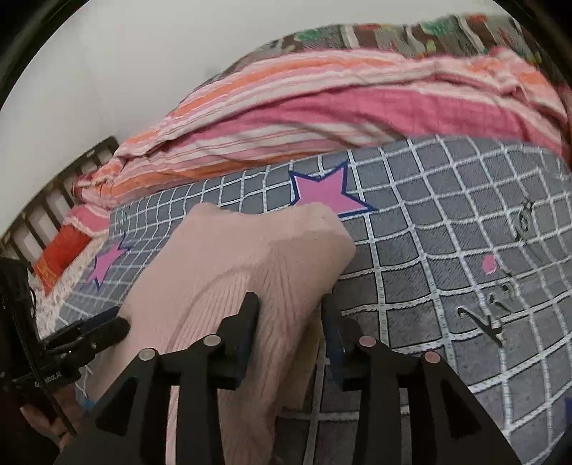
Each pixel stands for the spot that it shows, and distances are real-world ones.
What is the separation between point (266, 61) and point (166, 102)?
0.62m

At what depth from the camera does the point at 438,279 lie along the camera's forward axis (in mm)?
143

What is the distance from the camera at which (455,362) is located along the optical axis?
3.56 inches

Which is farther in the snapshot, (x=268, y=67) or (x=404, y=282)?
(x=268, y=67)

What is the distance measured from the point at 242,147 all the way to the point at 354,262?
272 mm

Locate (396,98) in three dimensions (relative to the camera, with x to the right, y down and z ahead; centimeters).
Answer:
(14.4, -19.7, 22.6)

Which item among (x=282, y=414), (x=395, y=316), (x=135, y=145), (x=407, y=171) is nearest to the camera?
(x=282, y=414)

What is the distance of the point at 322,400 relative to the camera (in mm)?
108

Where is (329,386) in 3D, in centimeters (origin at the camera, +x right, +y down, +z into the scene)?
(2.4, 8.8, 11.5)

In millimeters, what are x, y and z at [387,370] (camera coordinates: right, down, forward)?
(33, 43, 60)

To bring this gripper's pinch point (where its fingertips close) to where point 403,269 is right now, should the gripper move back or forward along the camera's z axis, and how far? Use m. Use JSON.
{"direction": "forward", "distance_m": 0.036}

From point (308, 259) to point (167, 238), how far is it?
315 mm

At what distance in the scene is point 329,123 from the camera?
27.9cm

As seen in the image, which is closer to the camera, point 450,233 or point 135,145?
point 450,233

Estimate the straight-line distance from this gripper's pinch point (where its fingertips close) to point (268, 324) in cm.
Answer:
2.9

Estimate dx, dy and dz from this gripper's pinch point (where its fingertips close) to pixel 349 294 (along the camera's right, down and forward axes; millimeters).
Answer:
(46, 4, 39)

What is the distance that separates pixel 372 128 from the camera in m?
0.26

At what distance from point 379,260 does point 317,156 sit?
0.18 m

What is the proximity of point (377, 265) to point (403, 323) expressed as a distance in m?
0.06

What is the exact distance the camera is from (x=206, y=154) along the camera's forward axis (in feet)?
1.21

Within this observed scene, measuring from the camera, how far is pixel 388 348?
0.07 meters

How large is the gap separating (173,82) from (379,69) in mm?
770

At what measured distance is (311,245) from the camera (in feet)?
0.50

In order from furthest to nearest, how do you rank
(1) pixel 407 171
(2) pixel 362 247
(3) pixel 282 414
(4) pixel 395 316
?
1. (1) pixel 407 171
2. (2) pixel 362 247
3. (4) pixel 395 316
4. (3) pixel 282 414

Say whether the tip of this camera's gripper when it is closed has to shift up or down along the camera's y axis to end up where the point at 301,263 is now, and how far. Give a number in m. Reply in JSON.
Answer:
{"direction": "up", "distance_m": 0.024}

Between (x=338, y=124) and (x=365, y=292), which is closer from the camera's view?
(x=365, y=292)

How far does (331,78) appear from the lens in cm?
24.6
